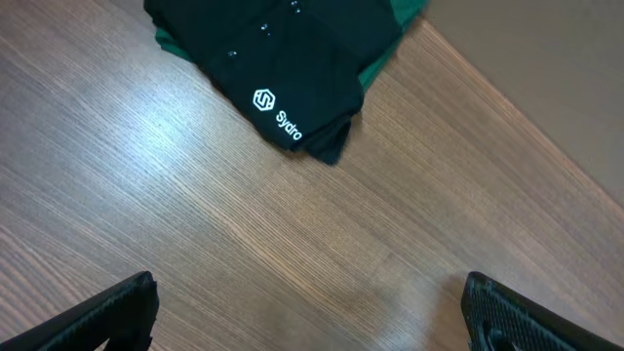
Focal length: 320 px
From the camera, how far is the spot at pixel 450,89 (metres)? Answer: That's 0.425 metres.
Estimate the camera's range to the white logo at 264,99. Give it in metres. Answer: Depth: 0.324 metres.
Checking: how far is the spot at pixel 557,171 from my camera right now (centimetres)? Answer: Roughly 45.0 centimetres.
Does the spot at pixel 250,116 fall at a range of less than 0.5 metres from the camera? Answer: Yes
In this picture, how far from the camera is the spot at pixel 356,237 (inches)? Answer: Somewhere near 14.4 inches.
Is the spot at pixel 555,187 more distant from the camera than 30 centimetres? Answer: Yes
